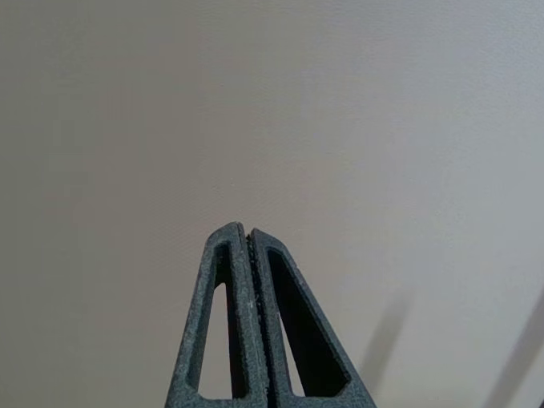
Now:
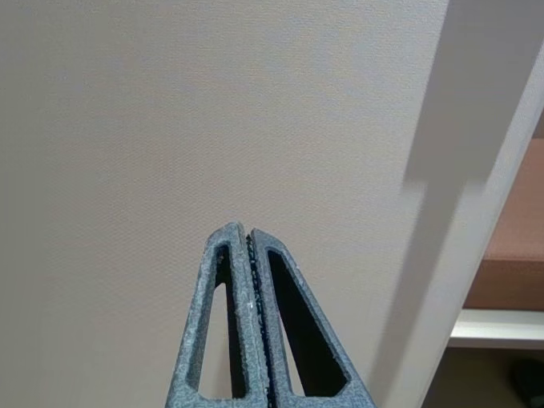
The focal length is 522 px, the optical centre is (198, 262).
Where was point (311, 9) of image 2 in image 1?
[519, 14]
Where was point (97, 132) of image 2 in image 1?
[291, 133]
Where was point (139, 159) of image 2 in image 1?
[326, 159]
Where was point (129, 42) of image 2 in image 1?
[340, 45]
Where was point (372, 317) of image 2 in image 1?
[516, 312]
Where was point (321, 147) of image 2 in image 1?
[502, 148]
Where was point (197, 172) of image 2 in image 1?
[379, 172]
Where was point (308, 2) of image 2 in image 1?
[518, 7]
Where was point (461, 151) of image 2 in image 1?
out of view
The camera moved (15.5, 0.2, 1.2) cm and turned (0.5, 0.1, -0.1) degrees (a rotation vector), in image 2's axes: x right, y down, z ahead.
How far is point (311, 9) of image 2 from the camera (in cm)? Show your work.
In image 1: (519, 14)
Lens distortion: small
With the camera's turn undone = (519, 14) rotated by (-0.5, -0.1, 0.1) degrees = (517, 20)
Disparity in x = 517 - 311 = 206 px
Pixels from centre = 517 - 198 = 319 px
Depth = (focal length × move right - pixels from centre × move ahead) / disparity = (522 × 15.5 - 319 × 1.2) / 206 = (8091 - 382.8) / 206 = 7708.2 / 206 = 37.4 cm
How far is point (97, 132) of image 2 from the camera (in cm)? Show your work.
In image 1: (291, 133)
Lens distortion: small
With the camera's turn undone = (291, 133) rotated by (-0.5, -0.1, 0.1) degrees = (290, 138)
Disparity in x = 290 - 97 = 193 px
Pixels from centre = 290 - 198 = 92 px
Depth = (focal length × move right - pixels from centre × move ahead) / disparity = (522 × 15.5 - 92 × 1.2) / 193 = (8091 - 110.4) / 193 = 7980.6 / 193 = 41.4 cm
